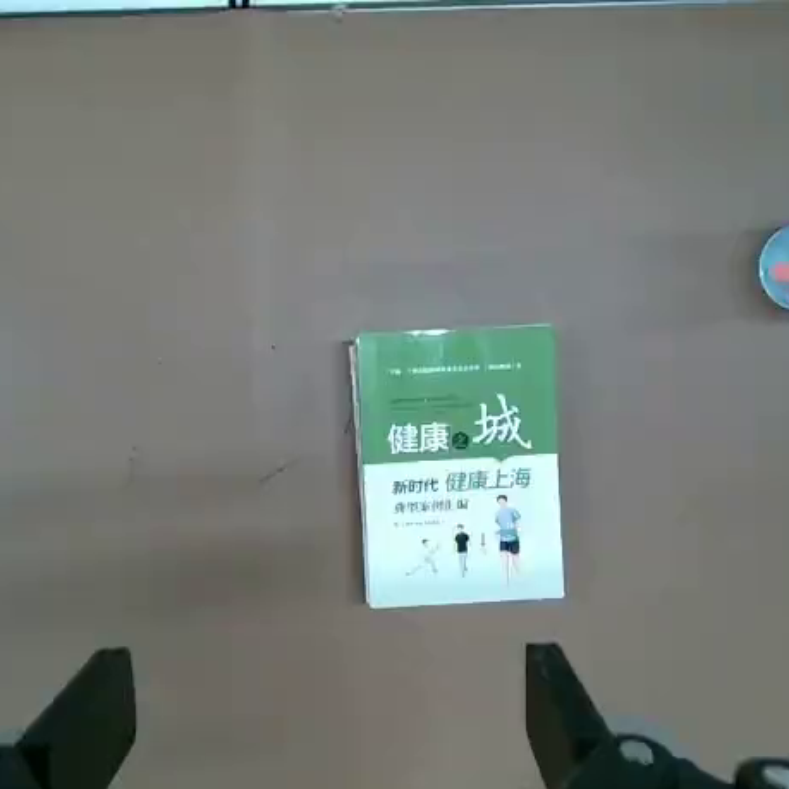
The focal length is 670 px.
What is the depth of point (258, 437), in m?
0.610
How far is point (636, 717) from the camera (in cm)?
64.1
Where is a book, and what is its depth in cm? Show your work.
Location: (456, 404)
Endpoints: (451, 330), (463, 601)
Apparent size = √((463 - 451)² + (601 - 330)²) = 271 px
Actual size ≈ 23.5 cm
Distance from the camera = focal length · actual size / apparent size = 670 · 23.5 / 271 = 58.1 cm
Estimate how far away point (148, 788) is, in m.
0.615
